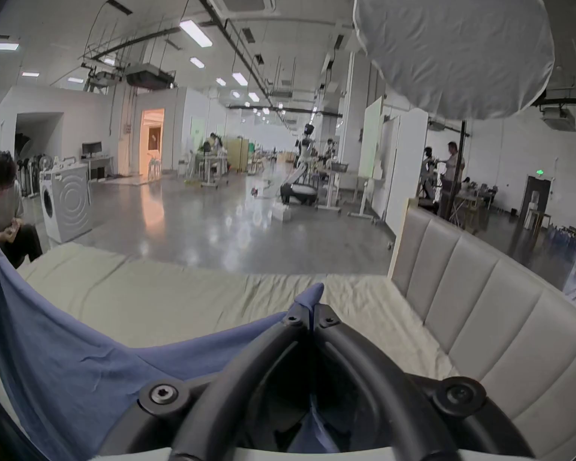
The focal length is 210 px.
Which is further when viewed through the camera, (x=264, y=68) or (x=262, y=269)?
(x=264, y=68)

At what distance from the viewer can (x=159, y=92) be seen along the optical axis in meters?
5.297

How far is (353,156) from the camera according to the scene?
203.29 inches

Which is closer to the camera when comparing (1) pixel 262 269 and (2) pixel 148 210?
(1) pixel 262 269

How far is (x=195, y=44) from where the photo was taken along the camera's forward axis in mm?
4528

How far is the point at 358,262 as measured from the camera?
2.067 m

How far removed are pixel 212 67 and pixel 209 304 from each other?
25.746 ft

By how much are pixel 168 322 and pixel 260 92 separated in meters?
8.057

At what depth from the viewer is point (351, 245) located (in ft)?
8.170

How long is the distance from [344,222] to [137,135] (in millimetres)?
7097

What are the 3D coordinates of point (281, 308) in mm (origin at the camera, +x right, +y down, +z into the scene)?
(-28, 275, 729)

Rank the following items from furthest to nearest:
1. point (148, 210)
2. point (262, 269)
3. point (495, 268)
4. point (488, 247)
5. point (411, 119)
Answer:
point (148, 210) > point (411, 119) > point (262, 269) > point (488, 247) > point (495, 268)

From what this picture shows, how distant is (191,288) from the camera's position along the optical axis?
778 mm

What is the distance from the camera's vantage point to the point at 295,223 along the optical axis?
121.49 inches

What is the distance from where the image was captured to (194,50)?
4.772m

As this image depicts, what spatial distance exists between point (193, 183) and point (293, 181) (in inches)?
114.22

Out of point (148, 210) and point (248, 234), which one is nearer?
point (248, 234)

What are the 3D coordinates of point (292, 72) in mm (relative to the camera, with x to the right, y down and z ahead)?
(-4, -5502, 6102)

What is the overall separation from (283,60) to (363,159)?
16.534 ft

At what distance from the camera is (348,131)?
502.2 centimetres

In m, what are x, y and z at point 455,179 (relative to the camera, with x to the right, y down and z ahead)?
(0.931, -0.277, 0.918)

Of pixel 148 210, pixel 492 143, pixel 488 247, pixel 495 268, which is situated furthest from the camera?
pixel 492 143

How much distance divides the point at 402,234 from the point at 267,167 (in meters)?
6.241
